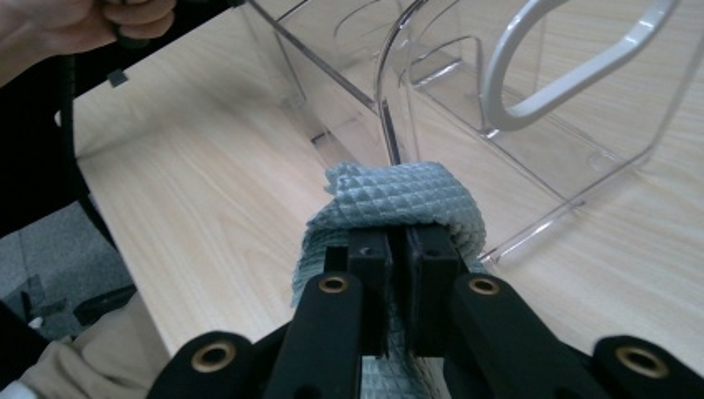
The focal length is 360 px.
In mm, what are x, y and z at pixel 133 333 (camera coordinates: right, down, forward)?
(-194, 119, 320)

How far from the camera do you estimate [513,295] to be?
0.066m

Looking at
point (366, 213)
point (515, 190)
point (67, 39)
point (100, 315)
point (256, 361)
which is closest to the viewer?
point (256, 361)

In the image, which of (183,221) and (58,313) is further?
(58,313)

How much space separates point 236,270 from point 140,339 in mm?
165

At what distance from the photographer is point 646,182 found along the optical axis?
19.5cm

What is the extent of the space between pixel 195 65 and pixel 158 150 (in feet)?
0.503

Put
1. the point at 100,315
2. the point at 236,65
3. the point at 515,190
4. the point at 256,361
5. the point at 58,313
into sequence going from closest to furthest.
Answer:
the point at 256,361
the point at 515,190
the point at 236,65
the point at 100,315
the point at 58,313

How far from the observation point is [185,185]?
0.292 m

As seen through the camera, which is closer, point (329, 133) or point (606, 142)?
point (606, 142)

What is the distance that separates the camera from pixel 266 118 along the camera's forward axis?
12.71 inches

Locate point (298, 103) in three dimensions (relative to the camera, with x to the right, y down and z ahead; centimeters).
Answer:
(-4.8, -8.8, 32.6)

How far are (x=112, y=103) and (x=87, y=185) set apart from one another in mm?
134

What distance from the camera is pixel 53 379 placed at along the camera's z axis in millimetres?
301

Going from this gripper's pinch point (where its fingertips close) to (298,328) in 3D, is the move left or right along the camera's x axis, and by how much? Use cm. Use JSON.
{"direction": "left", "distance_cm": 1.8}

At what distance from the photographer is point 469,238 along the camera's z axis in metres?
0.099

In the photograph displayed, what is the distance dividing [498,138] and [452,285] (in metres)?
0.197

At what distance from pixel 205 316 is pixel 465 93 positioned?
0.240 metres

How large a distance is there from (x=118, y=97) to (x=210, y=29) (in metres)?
0.157

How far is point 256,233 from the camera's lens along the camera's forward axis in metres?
0.241

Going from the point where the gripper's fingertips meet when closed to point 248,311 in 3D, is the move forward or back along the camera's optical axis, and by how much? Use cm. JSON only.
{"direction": "forward", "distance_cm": 9.3}

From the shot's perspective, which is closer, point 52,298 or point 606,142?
point 606,142

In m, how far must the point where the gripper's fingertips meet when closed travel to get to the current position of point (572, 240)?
0.129

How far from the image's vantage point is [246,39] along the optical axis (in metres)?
0.445

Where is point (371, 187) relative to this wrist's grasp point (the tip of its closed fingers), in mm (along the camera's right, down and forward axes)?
(-4, -12, -20)

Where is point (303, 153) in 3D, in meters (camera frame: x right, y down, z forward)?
(-0.037, -0.036, 0.280)

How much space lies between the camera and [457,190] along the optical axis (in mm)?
98
